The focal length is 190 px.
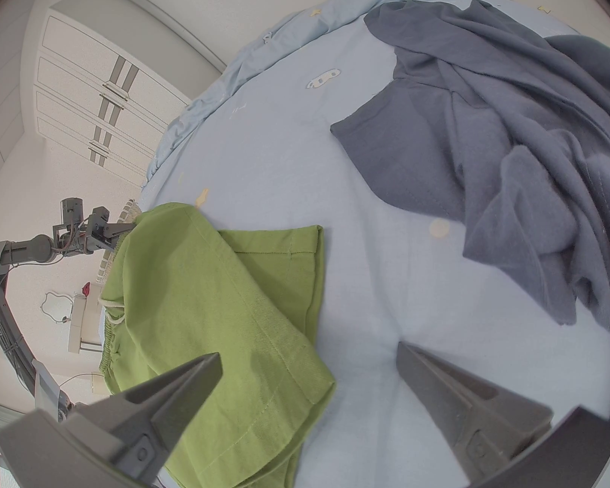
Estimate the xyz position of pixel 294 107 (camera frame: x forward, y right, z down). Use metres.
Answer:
(0.221, -0.013, -0.172)

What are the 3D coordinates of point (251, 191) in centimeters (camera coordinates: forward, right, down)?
(19.1, -5.4, -5.3)

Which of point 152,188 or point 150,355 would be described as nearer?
point 150,355

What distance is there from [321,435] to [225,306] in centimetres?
10.2

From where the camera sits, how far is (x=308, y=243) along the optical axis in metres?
0.118

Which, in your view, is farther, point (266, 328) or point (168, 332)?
point (168, 332)

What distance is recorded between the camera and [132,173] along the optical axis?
5.390ft

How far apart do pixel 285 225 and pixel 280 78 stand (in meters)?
0.358

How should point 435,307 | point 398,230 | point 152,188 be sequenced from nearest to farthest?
point 435,307 < point 398,230 < point 152,188

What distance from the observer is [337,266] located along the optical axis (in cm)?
10.7

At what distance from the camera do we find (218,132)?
0.372m

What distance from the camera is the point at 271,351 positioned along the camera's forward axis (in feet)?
0.304

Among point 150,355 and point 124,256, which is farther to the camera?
point 124,256

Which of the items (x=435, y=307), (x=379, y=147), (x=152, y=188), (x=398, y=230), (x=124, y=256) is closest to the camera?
(x=435, y=307)

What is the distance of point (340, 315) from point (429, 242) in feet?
0.188

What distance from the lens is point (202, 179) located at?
299 millimetres

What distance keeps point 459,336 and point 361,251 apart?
6.2 centimetres

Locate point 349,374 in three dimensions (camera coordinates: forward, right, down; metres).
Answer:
(0.081, 0.022, 0.062)

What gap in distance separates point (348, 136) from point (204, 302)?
0.575 ft

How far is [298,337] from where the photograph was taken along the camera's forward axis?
89 millimetres

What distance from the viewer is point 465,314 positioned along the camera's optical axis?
6.5 cm

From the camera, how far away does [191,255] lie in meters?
0.178

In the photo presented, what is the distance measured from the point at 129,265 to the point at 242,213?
0.448 feet
